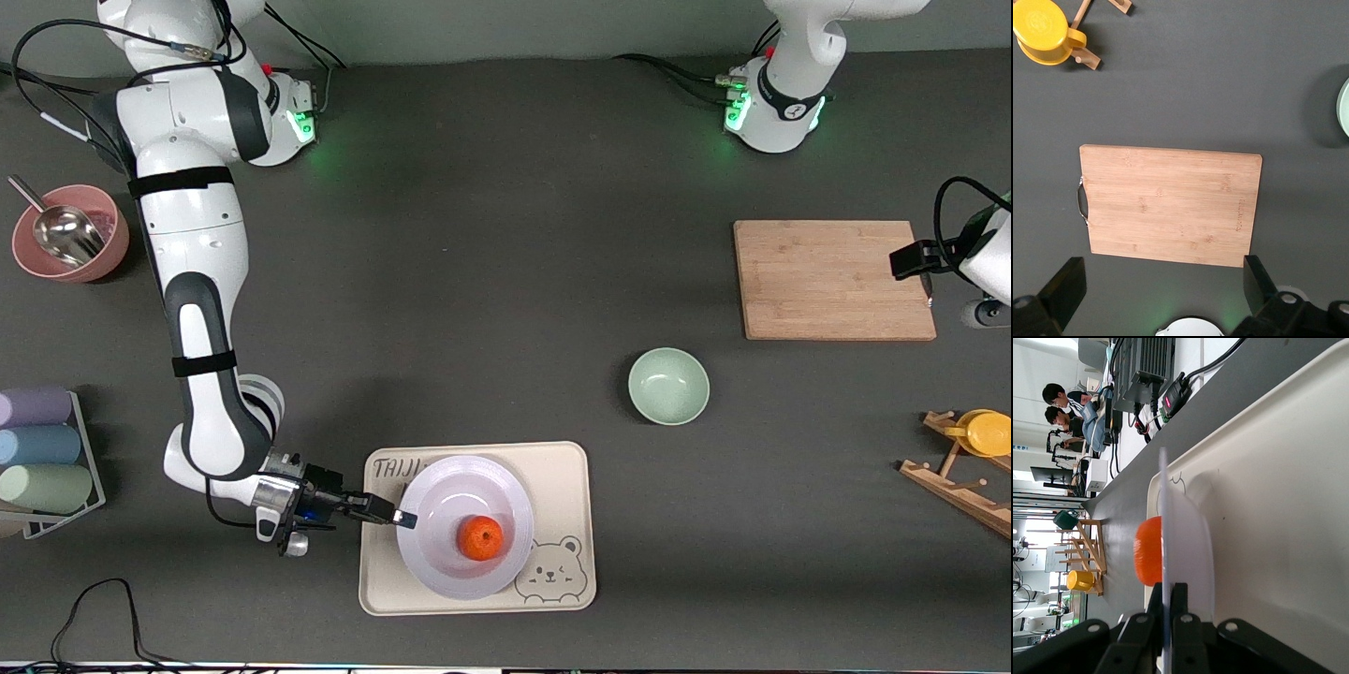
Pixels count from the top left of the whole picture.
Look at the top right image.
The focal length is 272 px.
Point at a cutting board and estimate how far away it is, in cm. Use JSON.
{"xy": [1170, 204], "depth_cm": 52.1}
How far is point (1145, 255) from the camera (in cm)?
56.8
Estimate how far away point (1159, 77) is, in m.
0.455
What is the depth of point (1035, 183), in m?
0.549
